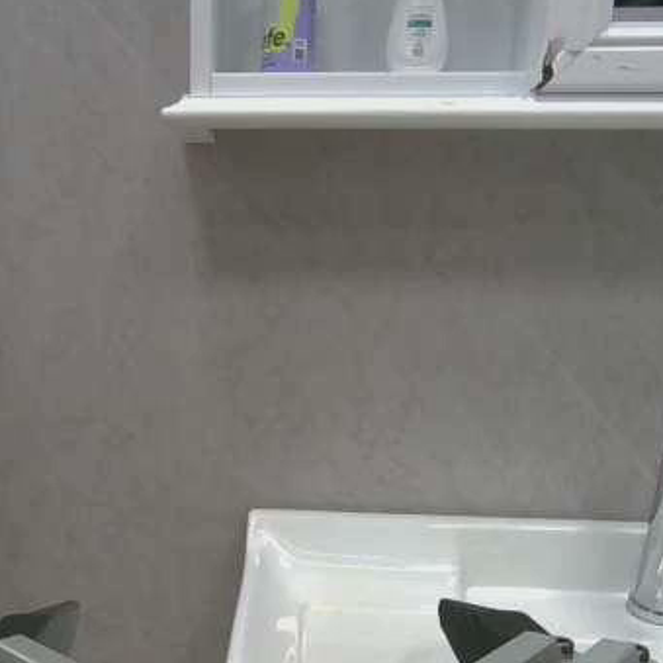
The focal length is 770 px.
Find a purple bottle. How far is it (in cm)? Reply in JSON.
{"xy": [298, 38], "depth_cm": 63.0}
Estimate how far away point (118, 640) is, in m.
0.877
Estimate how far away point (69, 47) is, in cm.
72.8
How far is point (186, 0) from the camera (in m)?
0.711
